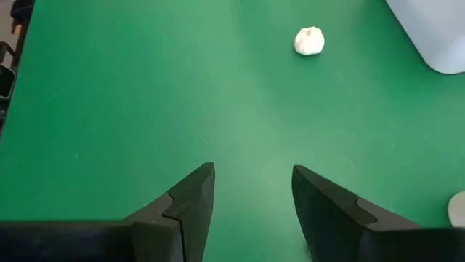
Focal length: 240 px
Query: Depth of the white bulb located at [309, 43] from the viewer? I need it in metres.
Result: 0.276
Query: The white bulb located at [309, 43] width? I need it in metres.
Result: 0.034
